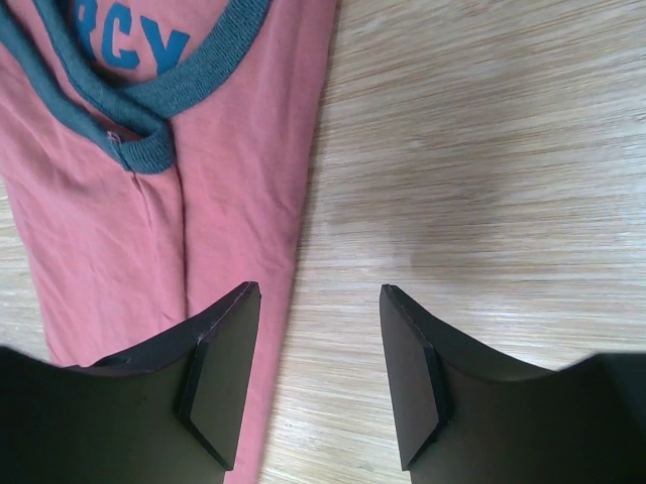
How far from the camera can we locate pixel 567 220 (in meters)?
0.13

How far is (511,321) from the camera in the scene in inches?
5.84

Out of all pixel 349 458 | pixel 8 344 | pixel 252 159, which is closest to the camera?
pixel 252 159

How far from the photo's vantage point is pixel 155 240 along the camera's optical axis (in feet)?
0.68

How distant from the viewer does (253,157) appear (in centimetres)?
17.0

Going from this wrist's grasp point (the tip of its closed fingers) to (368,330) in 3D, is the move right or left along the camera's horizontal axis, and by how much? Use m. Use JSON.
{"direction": "right", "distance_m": 0.023}

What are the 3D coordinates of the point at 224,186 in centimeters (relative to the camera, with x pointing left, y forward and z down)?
(4.6, 18.2, -2.6)

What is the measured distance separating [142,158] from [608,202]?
183 mm

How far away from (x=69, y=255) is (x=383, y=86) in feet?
0.81

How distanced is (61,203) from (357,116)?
0.20 metres

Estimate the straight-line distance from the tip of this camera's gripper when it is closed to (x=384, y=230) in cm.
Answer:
3.6

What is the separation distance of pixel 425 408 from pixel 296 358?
13.8 cm

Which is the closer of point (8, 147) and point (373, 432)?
point (373, 432)

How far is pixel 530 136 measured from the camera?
121 millimetres

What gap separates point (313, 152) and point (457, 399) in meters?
0.12

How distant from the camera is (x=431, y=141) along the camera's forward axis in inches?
5.33

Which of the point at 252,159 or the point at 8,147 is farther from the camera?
the point at 8,147

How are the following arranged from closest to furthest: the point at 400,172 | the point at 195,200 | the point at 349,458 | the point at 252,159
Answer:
the point at 400,172, the point at 252,159, the point at 195,200, the point at 349,458

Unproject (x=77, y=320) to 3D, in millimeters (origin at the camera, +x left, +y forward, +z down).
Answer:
(192, 303, 61)

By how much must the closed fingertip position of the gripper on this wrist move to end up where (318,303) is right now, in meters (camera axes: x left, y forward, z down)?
(0.000, 0.039, 0.011)

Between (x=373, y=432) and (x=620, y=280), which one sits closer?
(x=620, y=280)

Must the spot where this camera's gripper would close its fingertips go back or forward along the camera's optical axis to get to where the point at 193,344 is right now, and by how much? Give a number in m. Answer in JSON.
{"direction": "back", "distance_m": 0.066}

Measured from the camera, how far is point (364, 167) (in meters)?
0.15

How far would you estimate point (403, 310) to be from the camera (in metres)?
0.11

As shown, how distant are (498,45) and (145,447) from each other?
13.2cm

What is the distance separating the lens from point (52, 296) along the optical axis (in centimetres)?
30.8

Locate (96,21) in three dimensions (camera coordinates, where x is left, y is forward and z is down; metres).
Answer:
(0.102, 0.174, -0.098)
